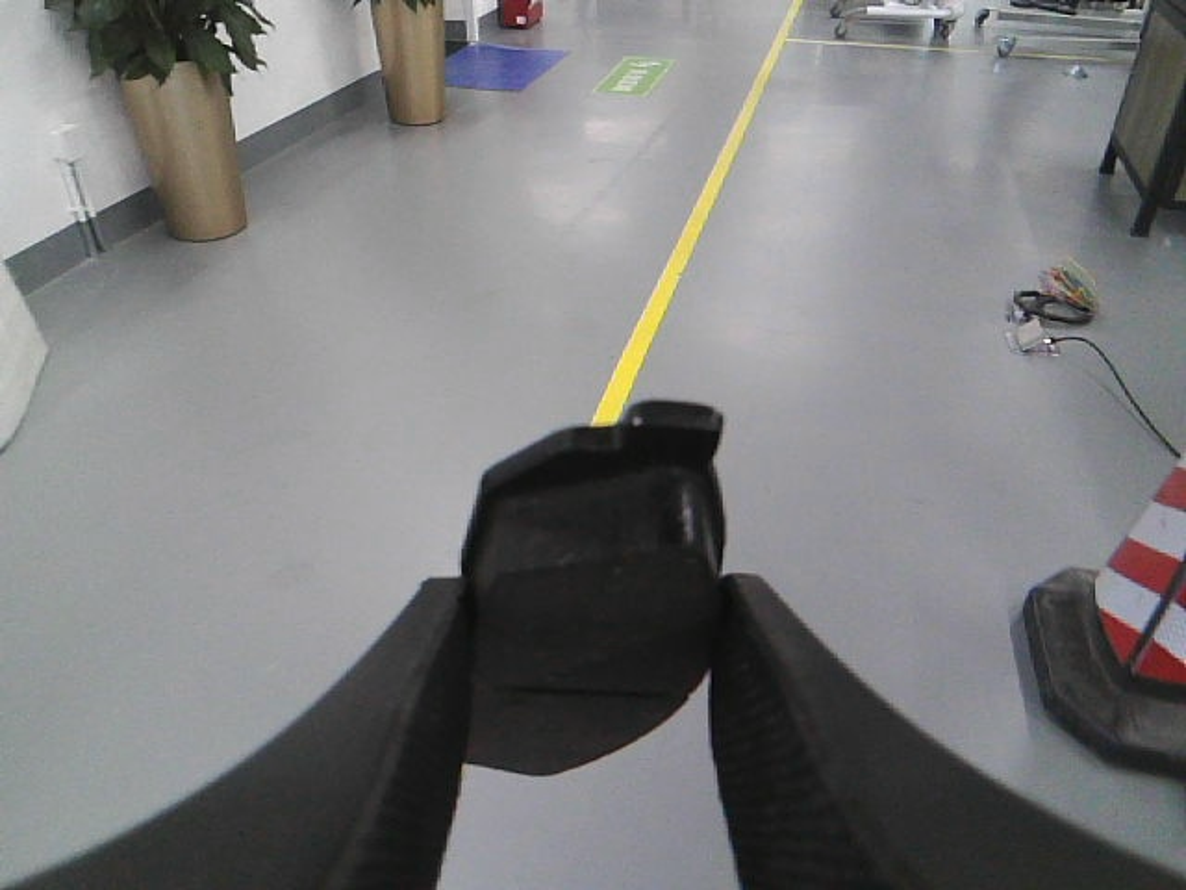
Operator: Quick check: the brass-coloured planter seen at (182, 121) wider than 0.1 m?
1) No
2) Yes
Robot: 2) Yes
Operator: Guess the length of the brass-coloured planter seen at (182, 121).
1) 0.48 m
2) 0.28 m
3) 0.17 m
4) 0.82 m
Robot: 1) 0.48 m
Operator: Along the viewing direction, how far away is the leafy plant seen at (138, 38)?
1) 2.46 m
2) 1.59 m
Robot: 1) 2.46 m
